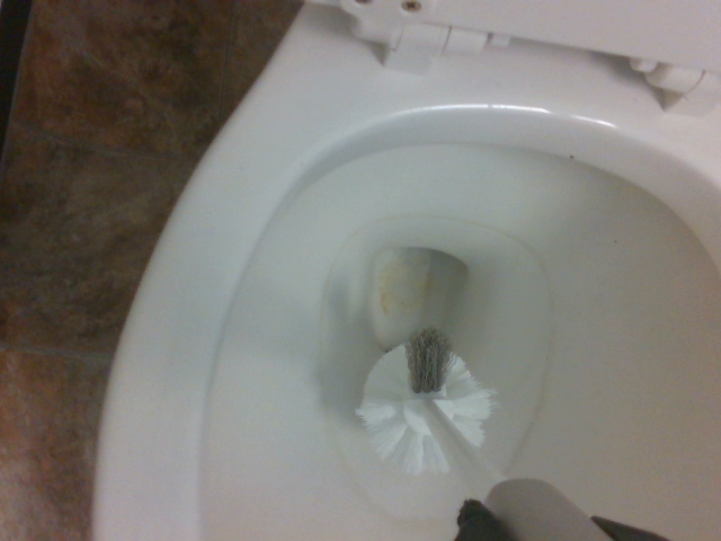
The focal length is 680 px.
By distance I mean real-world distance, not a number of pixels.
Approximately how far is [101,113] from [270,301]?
0.398 m

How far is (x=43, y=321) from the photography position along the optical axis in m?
0.630

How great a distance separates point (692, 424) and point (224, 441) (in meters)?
0.256

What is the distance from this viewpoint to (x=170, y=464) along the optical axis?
0.271m

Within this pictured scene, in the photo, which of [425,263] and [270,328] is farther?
[425,263]

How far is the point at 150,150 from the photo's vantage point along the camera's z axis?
683mm

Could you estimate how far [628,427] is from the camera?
42.2 cm

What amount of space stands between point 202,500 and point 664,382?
275 millimetres

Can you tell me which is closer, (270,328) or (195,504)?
(195,504)

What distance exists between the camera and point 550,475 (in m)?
0.448

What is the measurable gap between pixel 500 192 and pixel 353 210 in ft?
0.325

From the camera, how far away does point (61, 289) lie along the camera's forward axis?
2.098ft

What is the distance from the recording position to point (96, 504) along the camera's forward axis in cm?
26.2

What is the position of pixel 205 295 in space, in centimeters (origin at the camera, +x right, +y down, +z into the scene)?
(-6.5, 1.4, 28.4)

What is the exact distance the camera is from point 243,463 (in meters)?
0.351

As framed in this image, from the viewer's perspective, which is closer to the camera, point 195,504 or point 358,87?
point 195,504

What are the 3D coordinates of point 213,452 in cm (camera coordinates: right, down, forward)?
(-6.7, 8.5, 30.7)

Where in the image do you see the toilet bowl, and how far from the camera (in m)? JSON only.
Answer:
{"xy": [258, 282], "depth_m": 0.336}
